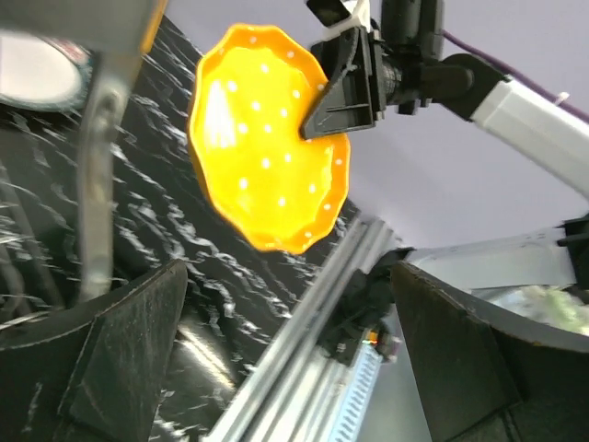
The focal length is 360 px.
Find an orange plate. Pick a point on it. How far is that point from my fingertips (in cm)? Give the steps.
Where the fingertips would meet: at (291, 271), depth: about 14.9 cm
Orange plate: at (274, 183), depth: about 32.4 cm
Ahead = object depth - fingertip depth = 32.4 - 14.9 = 17.5 cm
Right of the fingertips: about -1.7 cm
Down from the fingertips: about -5.6 cm
Distance = sqrt(ahead^2 + right^2 + down^2) = sqrt(17.5^2 + (-1.7)^2 + (-5.6)^2) = 18.5 cm
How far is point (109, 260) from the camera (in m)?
0.272
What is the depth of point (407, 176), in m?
0.787
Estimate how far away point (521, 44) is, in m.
0.607
